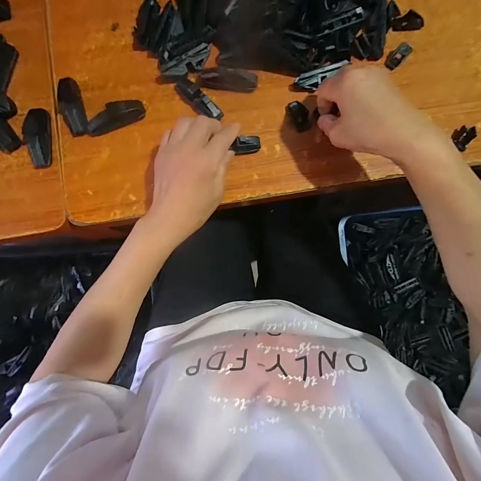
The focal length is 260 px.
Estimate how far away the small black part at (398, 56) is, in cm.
36.3
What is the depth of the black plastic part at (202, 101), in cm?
34.0
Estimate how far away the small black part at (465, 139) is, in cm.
35.0
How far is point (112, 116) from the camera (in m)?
0.322
